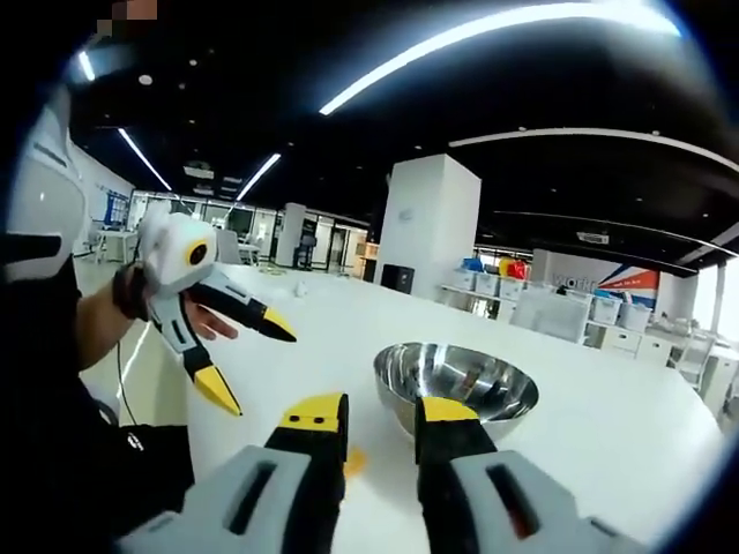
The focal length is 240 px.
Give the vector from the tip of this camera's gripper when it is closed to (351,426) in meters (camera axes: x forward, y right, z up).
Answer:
(0.131, -0.047, -0.126)

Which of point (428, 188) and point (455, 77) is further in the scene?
point (428, 188)

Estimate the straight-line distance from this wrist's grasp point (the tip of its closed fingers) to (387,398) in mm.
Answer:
101

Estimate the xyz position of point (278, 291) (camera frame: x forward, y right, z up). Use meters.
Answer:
(0.988, -0.441, -0.053)

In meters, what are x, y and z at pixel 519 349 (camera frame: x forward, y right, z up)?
(0.668, 0.441, -0.224)

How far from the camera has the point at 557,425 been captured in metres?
0.258

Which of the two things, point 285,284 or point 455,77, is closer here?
point 285,284

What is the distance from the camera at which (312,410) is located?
0.081 metres

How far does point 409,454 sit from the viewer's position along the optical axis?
0.219m

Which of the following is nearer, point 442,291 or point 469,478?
point 469,478

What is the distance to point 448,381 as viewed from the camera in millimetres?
306

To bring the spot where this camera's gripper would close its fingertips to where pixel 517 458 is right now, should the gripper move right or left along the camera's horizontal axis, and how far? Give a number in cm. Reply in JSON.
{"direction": "right", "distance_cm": 2.8}

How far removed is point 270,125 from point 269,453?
4054 mm

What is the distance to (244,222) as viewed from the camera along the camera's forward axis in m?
5.969

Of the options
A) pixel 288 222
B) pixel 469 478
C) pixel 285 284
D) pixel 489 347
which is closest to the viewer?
pixel 469 478

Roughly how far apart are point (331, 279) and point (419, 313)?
2.804ft

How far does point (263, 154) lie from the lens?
3.834 meters

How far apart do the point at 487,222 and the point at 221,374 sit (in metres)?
6.097

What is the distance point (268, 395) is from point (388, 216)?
11.445 feet

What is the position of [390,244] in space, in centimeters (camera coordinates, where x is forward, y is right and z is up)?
(348.2, 14.1, 50.5)

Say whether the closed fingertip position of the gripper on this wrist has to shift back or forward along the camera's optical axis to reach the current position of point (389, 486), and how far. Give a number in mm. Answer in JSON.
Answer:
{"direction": "forward", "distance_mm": 40}

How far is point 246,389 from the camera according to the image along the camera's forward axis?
0.279m

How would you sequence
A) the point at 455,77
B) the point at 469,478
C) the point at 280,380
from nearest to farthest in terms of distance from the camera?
the point at 469,478
the point at 280,380
the point at 455,77

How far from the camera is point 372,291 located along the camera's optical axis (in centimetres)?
148.3

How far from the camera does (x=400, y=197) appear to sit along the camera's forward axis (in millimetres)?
3437

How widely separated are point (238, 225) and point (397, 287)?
17.675 feet

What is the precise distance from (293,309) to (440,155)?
3052 mm
